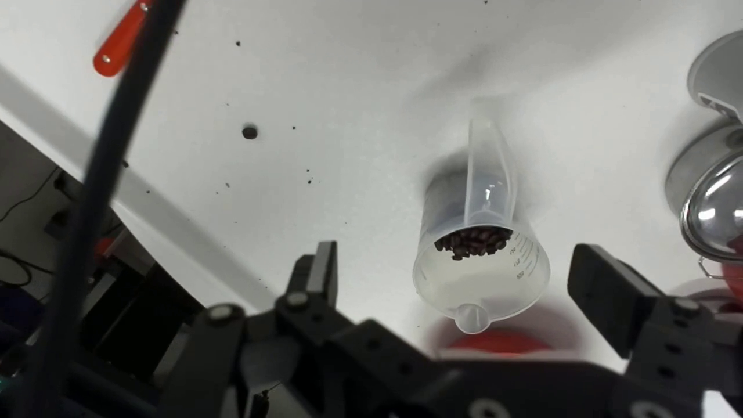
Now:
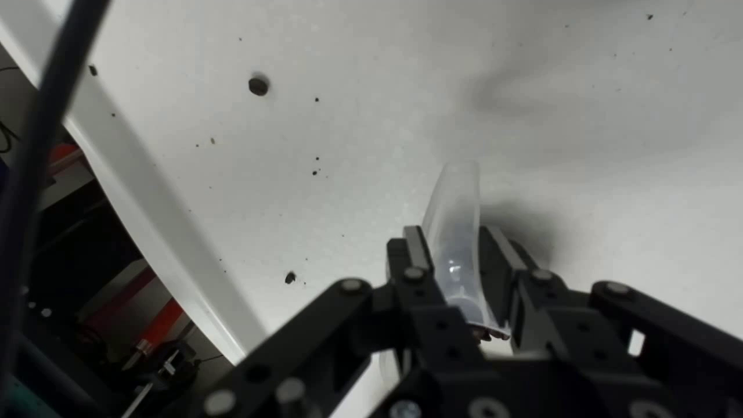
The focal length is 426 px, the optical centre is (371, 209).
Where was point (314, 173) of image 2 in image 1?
[309, 182]
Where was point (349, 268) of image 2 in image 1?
[358, 246]
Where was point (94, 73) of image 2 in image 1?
[126, 165]
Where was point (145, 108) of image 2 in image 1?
[170, 177]
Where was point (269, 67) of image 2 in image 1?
[254, 116]
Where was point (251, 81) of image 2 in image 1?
[243, 131]
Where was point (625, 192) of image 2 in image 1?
[531, 118]
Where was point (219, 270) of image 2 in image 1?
[261, 288]
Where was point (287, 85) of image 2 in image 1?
[271, 124]
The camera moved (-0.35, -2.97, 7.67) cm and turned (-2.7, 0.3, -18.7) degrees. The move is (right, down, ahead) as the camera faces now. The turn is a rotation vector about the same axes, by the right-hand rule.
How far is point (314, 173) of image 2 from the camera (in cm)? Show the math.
Match in image 1: (309, 182)
Lens distortion: small
Without the rotation = (309, 182) rotated by (2.7, -0.3, 18.7) degrees = (322, 143)
Parallax in y = 143 - 173 = -30 px
Pixels from centre = 143 - 209 = -66 px
Depth = (focal length × move down - pixels from centre × move ahead) / parallax = (426 × (-2.97) - (-66) × 7.67) / (-30) = (-1265.22 - (-506.22)) / (-30) = -759 / (-30) = 25.3 cm
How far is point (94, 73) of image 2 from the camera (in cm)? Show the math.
Match in image 1: (126, 165)
Lens distortion: small
Without the rotation = (126, 165) rotated by (2.7, -0.3, 18.7) degrees = (151, 67)
Parallax in x = 151 - 94 = 57 px
Pixels from centre = 151 - 371 = -220 px
Depth = (focal length × move right - pixels from centre × move ahead) / parallax = (426 × (-0.35) - (-220) × 7.67) / 57 = (-149.1 - (-1687.4)) / 57 = 1538.3 / 57 = 27.0 cm
